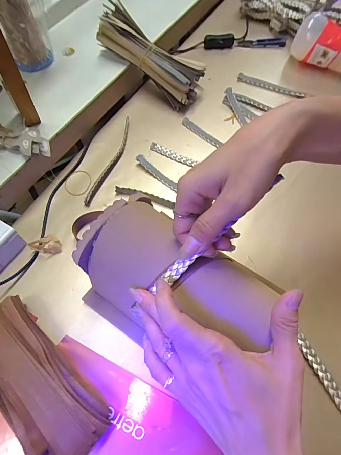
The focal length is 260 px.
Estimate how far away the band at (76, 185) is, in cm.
42.2
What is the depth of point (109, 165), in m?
0.427
